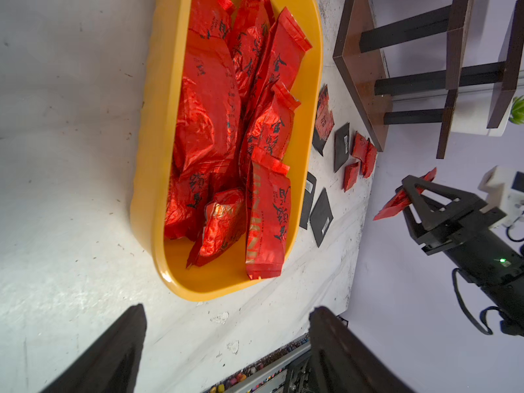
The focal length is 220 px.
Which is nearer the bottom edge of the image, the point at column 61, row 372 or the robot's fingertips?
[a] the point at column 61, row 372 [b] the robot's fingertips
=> a
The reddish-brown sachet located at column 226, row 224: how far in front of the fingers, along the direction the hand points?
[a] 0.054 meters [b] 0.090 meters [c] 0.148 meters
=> b
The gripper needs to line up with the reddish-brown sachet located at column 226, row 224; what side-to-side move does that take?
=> Left: 0.004 meters.
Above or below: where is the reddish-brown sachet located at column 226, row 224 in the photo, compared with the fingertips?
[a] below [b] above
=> b
